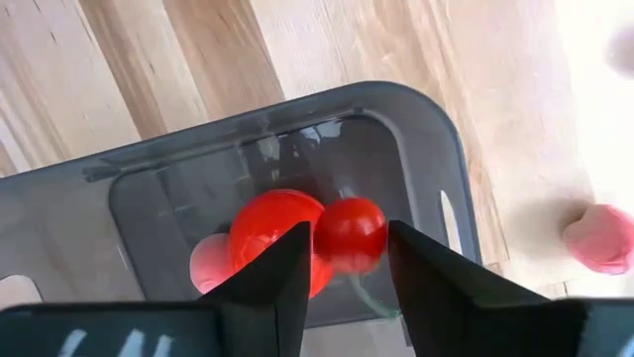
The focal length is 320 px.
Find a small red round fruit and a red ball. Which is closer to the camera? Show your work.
Small red round fruit: at (351, 229), depth ~ 9.7 cm
Red ball: at (282, 207), depth ~ 14.3 cm
Compare the depths: 9.7 < 14.3
Closer: small red round fruit
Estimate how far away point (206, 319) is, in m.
0.035
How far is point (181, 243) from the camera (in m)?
0.196
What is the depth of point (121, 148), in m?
0.187
